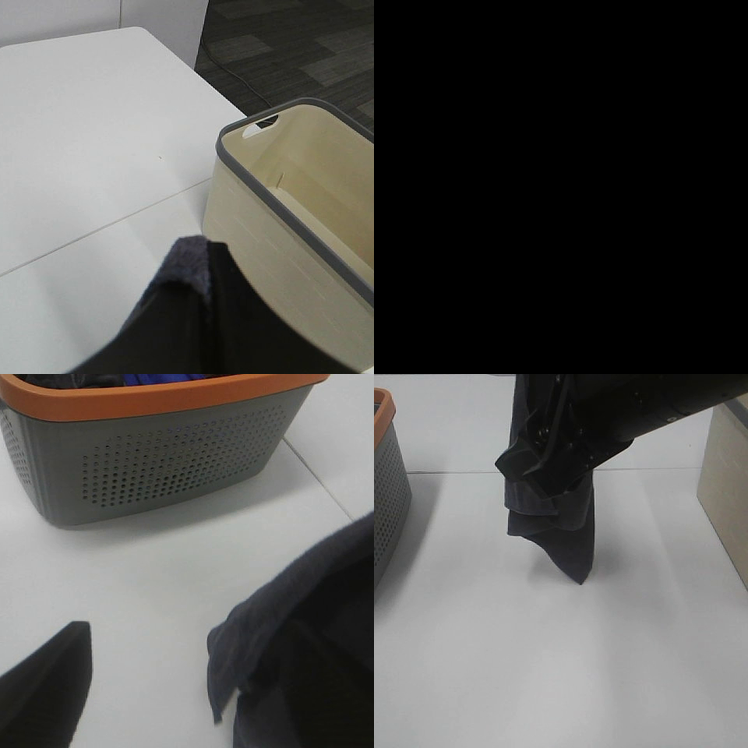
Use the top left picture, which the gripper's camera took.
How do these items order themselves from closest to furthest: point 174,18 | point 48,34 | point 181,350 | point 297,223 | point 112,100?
point 181,350 < point 297,223 < point 112,100 < point 48,34 < point 174,18

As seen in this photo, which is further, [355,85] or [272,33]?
[272,33]

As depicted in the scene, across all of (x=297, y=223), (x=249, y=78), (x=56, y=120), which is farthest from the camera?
(x=249, y=78)

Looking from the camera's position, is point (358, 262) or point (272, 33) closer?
point (358, 262)

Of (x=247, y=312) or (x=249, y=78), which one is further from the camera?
(x=249, y=78)

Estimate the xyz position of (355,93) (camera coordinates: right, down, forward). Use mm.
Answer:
(1149, -640, 2570)

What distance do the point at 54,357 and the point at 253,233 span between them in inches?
11.95

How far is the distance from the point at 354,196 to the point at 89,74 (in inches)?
26.27

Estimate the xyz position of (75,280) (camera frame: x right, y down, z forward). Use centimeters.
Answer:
(-16.5, 13.7, 58.5)

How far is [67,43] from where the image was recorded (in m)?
1.024

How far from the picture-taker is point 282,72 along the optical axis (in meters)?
2.609

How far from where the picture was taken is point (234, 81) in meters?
2.428

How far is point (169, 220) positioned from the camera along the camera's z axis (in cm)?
68.6

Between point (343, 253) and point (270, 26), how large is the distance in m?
2.820

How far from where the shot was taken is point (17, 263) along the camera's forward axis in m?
0.588

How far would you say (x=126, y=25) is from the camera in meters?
1.199

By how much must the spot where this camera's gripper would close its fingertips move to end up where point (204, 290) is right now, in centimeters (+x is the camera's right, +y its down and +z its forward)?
(0.0, -0.2, -3.1)

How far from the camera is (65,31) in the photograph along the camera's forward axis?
1076 millimetres

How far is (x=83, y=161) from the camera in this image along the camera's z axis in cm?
74.8

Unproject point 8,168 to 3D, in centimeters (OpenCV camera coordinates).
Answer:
(-31.9, -3.5, 70.8)

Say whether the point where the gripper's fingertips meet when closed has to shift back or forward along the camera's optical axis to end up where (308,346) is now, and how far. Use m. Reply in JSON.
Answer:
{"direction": "back", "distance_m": 0.054}

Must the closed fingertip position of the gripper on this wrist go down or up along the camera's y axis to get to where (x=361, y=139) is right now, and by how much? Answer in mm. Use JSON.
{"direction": "up", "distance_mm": 101}

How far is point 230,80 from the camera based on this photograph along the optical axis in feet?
7.964

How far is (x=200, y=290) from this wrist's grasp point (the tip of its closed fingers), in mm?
30

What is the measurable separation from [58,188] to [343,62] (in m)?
2.739

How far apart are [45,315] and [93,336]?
0.241 feet

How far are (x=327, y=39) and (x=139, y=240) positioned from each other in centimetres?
301.4
